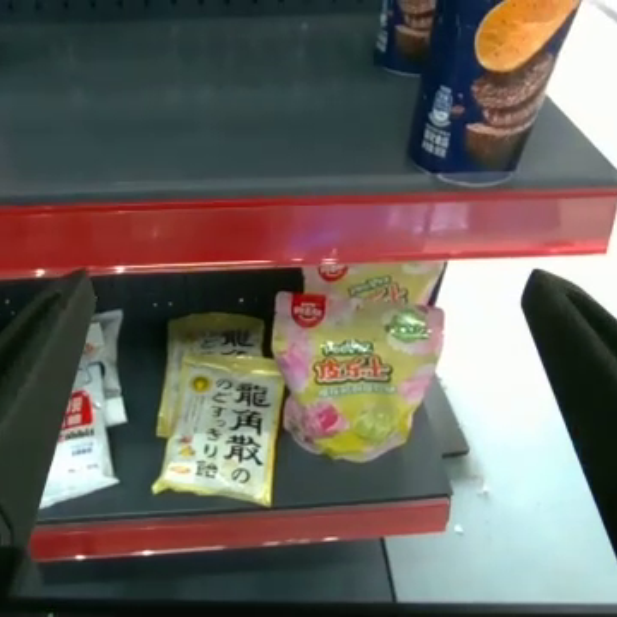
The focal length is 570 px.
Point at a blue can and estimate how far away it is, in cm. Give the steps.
Pixel: (497, 40)
Edge pixels: (425, 71), (543, 97)
Apparent size = sqrt((543 - 425)**2 + (97 - 71)**2) = 121 px
Actual size ~ 6.1 cm
Depth = focal length * actual size / apparent size = 570 * 6.1 / 121 = 28.7 cm
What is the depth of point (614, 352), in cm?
9.8
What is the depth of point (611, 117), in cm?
216.3
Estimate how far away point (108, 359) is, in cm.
71.9
